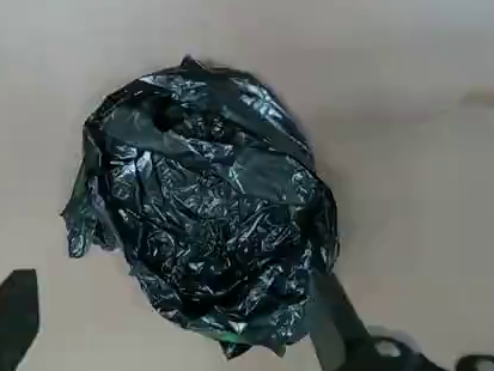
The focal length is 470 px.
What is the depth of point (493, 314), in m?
0.672
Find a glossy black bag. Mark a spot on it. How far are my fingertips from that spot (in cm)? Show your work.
Where the fingertips would meet: pixel (177, 279), depth ≈ 15.6 cm
Glossy black bag: pixel (197, 182), depth ≈ 62.7 cm
Forward = object depth − fingertip depth = 62.7 − 15.6 = 47.1 cm
Right of the fingertips ≈ 0.3 cm
Down from the fingertips ≈ 2.2 cm
Total distance = √(forward² + right² + down²) = √(47.1² + 0.3² + 2.2²) = 47.2 cm
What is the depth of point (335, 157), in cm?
62.3
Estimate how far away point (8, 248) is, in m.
0.664
